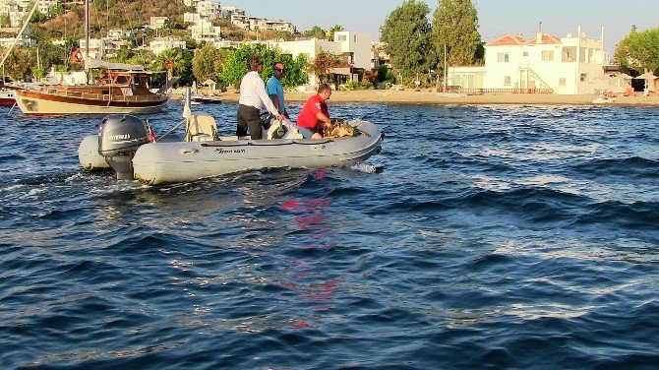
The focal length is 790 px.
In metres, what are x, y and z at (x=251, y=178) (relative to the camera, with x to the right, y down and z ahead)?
(-1.41, -0.12, 14.17)

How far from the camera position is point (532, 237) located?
33.4 ft

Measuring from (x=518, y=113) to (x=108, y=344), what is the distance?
163ft

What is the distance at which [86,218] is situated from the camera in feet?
37.7

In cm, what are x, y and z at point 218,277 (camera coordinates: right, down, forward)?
(-116, 96, 823)

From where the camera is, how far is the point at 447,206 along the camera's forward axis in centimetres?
1255

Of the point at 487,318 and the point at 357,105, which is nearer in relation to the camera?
the point at 487,318

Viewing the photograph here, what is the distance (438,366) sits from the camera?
582 centimetres

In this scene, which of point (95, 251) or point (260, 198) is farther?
point (260, 198)

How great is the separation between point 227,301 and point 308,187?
6365 mm

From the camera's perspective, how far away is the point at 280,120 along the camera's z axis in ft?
49.9

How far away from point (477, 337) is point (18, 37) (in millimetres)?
10543

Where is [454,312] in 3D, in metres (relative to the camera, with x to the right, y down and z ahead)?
(1.13, 1.15, 7.08)

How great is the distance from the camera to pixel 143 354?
6.03 meters

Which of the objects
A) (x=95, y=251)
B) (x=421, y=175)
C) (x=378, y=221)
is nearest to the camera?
(x=95, y=251)

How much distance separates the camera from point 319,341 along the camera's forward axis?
6.32 meters

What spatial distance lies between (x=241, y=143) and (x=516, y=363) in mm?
9455

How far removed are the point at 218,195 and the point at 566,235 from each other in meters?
5.65

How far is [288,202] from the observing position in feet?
40.8

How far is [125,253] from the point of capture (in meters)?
9.36

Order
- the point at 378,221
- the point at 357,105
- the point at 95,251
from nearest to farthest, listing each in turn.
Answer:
the point at 95,251 < the point at 378,221 < the point at 357,105

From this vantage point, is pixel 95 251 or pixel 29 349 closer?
pixel 29 349

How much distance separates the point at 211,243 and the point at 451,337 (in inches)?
165
